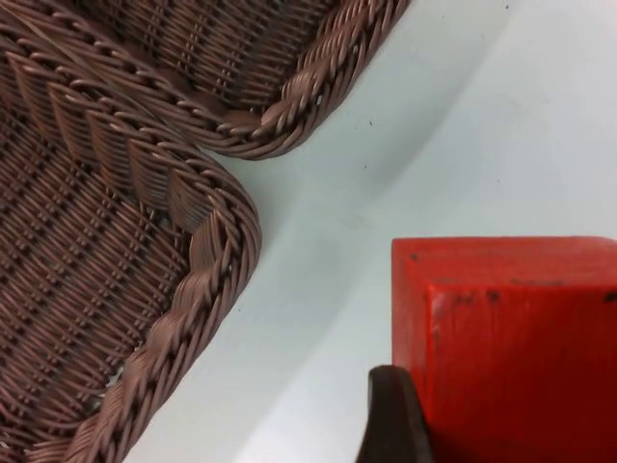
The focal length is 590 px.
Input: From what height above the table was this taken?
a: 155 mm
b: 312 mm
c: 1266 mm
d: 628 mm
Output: b
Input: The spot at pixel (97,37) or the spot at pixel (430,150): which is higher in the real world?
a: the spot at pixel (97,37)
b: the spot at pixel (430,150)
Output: a
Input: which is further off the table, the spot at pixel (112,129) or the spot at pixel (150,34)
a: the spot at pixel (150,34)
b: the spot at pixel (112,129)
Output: b
